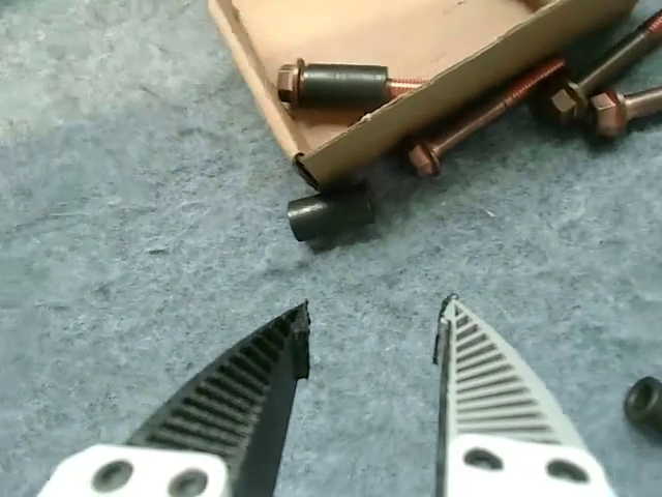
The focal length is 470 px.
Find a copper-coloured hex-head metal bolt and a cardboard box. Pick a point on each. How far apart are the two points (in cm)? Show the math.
Copper-coloured hex-head metal bolt: pixel (426, 152), depth ≈ 18.6 cm
Cardboard box: pixel (323, 33), depth ≈ 21.2 cm
Gap in the image plane ≈ 7.2 cm
Depth gap = 21.2 − 18.6 = 2.6 cm
Distance = √(gap in the image plane² + depth gap²) = √(7.2² + 2.6²) = 7.7 cm
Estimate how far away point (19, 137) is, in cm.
23.7
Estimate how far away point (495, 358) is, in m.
0.105
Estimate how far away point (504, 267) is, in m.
0.192
